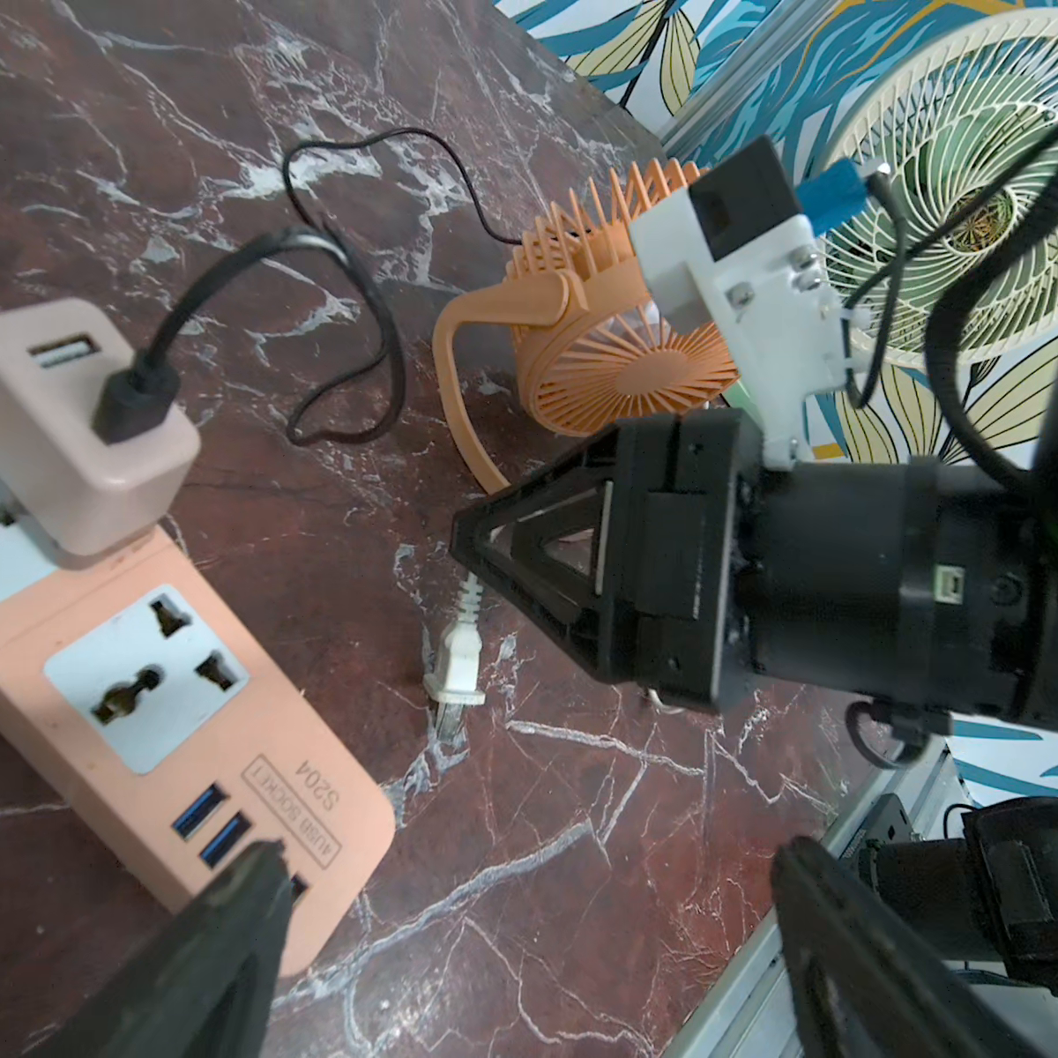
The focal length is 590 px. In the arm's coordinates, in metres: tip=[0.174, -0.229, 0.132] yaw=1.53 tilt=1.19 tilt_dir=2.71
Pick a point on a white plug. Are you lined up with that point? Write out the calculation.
White plug: pixel (451, 681)
Going straight down, the gripper lands at: (237, 890)
Offset right in the image: about 0.051 m
Offset up in the image: about 0.063 m
Image right, in the arm's axes = (cos(yaw), sin(yaw)) = (cos(1.53), sin(1.53)) = (0.041, 0.999)
Image up, in the arm's axes = (-sin(yaw), cos(yaw)) = (-0.999, 0.041)
Move = offset right * image right + offset up * image up = 0.051 * (0.041, 0.999) + 0.063 * (-0.999, 0.041) = (-0.061, 0.054) m
New position = tip + move = (0.174, -0.229) + (-0.061, 0.054) = (0.113, -0.175) m
Length of the move = sqrt((-0.061)^2 + 0.054^2) = 0.081 m
Lined up (within 0.02 m)? 0.081 >= 0.02, so no
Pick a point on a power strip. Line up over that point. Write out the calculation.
Power strip: pixel (110, 666)
Going straight down, the gripper lands at: (237, 890)
Offset right in the image: about -0.053 m
Offset up in the image: about 0.042 m
Image right, in the arm's axes = (cos(yaw), sin(yaw)) = (cos(1.53), sin(1.53)) = (0.041, 0.999)
Image up, in the arm's axes = (-sin(yaw), cos(yaw)) = (-0.999, 0.041)
Move = offset right * image right + offset up * image up = -0.053 * (0.041, 0.999) + 0.042 * (-0.999, 0.041) = (-0.044, -0.051) m
New position = tip + move = (0.174, -0.229) + (-0.044, -0.051) = (0.130, -0.280) m
Length of the move = sqrt((-0.044)^2 + (-0.051)^2) = 0.067 m
Lined up before the move (within 0.02 m)? 0.067 >= 0.02, so no
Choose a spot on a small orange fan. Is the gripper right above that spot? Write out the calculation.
Small orange fan: pixel (604, 365)
Going straight down, the gripper lands at: (237, 890)
Offset right in the image: about 0.091 m
Offset up in the image: about 0.203 m
Image right, in the arm's axes = (cos(yaw), sin(yaw)) = (cos(1.53), sin(1.53)) = (0.041, 0.999)
Image up, in the arm's axes = (-sin(yaw), cos(yaw)) = (-0.999, 0.041)
Move = offset right * image right + offset up * image up = 0.091 * (0.041, 0.999) + 0.203 * (-0.999, 0.041) = (-0.199, 0.099) m
New position = tip + move = (0.174, -0.229) + (-0.199, 0.099) = (-0.025, -0.130) m
Length of the move = sqrt((-0.199)^2 + 0.099^2) = 0.222 m
Lined up (within 0.02 m)? 0.222 >= 0.02, so no
